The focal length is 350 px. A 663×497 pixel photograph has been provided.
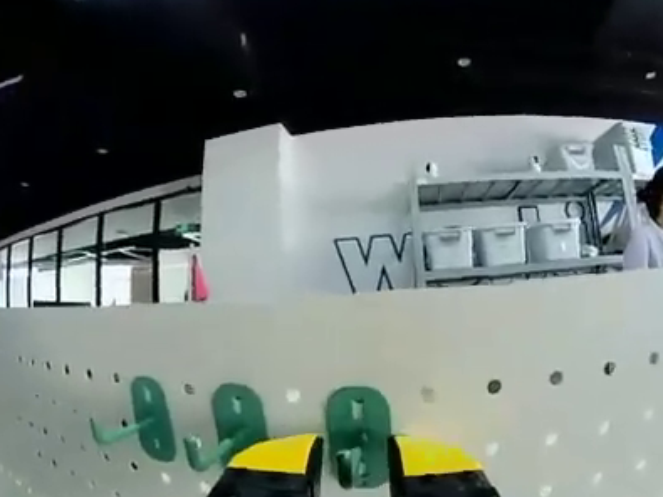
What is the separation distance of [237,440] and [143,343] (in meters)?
0.066

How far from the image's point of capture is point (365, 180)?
2773 millimetres

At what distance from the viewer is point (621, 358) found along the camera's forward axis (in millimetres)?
103

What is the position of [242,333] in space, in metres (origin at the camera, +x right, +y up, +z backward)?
(-0.037, -0.034, -0.139)

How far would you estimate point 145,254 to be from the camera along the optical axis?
373.0 centimetres

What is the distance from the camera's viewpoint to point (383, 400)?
0.123 meters

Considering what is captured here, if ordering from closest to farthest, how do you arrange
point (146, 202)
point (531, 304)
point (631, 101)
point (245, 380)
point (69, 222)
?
point (531, 304)
point (245, 380)
point (631, 101)
point (146, 202)
point (69, 222)

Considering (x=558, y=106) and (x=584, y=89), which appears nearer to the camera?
(x=584, y=89)

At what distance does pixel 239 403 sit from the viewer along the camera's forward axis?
0.136 metres

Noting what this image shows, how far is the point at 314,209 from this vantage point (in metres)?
2.839

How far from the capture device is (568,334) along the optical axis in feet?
0.364

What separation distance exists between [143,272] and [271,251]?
2.056m

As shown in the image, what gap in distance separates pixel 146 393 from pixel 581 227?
306.3 cm

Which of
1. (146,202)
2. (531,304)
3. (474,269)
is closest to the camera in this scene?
(531,304)

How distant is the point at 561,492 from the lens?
100 millimetres

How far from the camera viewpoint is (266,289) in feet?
8.436

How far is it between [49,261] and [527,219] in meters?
5.990

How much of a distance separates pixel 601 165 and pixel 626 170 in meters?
0.285

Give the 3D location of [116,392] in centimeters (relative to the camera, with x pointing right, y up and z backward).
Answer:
(-11.5, -7.4, -15.3)

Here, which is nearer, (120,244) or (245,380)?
(245,380)

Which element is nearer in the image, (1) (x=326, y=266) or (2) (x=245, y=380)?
(2) (x=245, y=380)

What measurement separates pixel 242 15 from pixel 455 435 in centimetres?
239.9

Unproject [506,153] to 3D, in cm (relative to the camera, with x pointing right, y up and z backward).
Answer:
(137.4, 77.4, -252.1)
